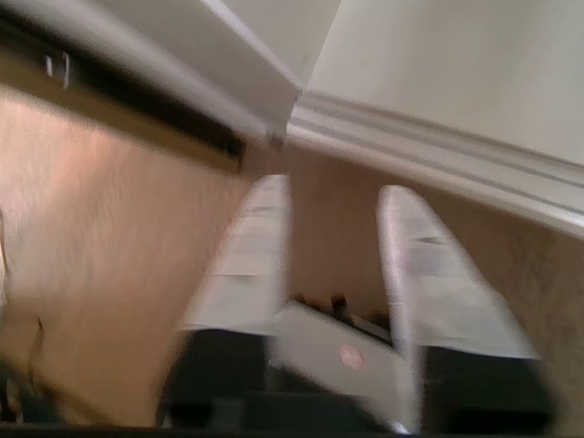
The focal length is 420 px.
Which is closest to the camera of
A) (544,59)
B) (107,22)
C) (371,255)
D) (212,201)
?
(107,22)

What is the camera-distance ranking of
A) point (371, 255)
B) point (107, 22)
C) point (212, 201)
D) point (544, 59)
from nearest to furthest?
point (107, 22) → point (544, 59) → point (371, 255) → point (212, 201)

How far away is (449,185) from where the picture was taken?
714 millimetres

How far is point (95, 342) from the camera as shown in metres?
1.228

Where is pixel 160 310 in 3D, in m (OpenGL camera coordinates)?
(-0.362, -0.248, -1.133)

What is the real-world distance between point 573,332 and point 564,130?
328mm

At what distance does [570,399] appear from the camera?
0.668m

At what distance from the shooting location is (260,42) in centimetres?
69.3

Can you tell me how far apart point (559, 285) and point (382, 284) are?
304 millimetres

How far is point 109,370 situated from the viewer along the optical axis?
46.85 inches

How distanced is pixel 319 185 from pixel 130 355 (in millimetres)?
725

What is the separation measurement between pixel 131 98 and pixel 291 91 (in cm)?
29.6

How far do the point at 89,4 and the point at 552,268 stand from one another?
0.779m

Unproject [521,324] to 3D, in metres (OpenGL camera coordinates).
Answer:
(0.392, -0.181, -0.711)

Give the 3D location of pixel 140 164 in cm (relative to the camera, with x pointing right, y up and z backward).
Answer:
(-45.4, 16.1, -123.4)

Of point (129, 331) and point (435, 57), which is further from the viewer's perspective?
point (129, 331)

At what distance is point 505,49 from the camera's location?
2.284ft

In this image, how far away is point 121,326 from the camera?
1.191 m

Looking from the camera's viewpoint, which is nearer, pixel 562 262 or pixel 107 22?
pixel 107 22

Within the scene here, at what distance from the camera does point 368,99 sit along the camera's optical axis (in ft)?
2.608

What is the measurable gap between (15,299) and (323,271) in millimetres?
1161

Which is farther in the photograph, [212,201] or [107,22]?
[212,201]

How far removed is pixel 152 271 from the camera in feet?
3.813
